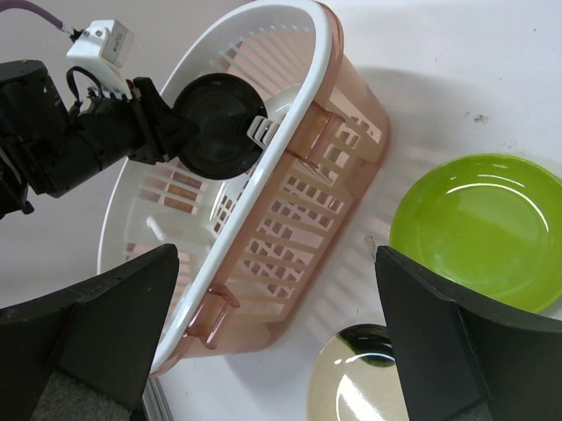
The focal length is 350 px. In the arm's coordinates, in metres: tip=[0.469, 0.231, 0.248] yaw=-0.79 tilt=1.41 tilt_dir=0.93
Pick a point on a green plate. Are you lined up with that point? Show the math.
Green plate: pixel (479, 219)
Going straight down, the gripper lands at: (453, 320)
Offset right in the picture ≈ 0.041 m
Offset up in the picture ≈ 0.082 m
Picture right, in the arm's axes = (cos(yaw), sin(yaw)) = (cos(-0.79), sin(-0.79)) = (0.704, -0.710)
Picture up, in the arm's axes = (-sin(yaw), cos(yaw)) = (0.710, 0.704)
Move = offset right × picture right + offset up × picture up = 0.041 × (0.704, -0.710) + 0.082 × (0.710, 0.704) = (0.087, 0.029) m
Goal = tip + move = (0.469, 0.231) + (0.087, 0.029) = (0.556, 0.260) m
Length of the move = √(0.087² + 0.029²) = 0.092 m
Lined up (within 0.02 m)? 0.092 ≥ 0.02, so no
